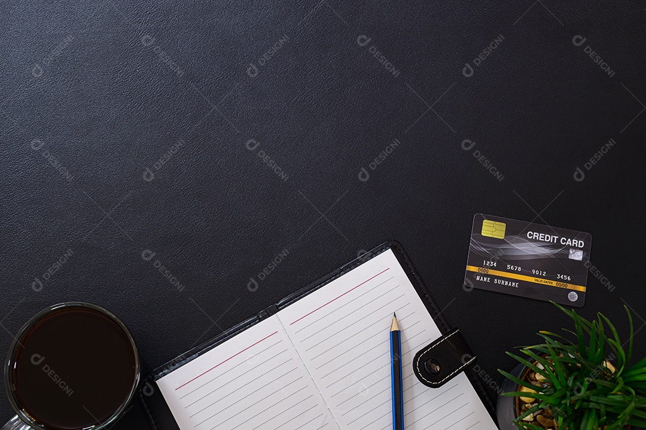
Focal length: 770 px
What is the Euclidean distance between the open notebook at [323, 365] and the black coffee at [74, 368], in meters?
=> 0.165
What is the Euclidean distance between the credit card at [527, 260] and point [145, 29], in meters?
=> 0.328
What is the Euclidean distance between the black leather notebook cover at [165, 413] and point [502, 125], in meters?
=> 0.317
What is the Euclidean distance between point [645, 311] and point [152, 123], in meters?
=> 0.380
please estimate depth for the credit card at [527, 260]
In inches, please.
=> 21.8
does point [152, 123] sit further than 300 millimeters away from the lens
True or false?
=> True.
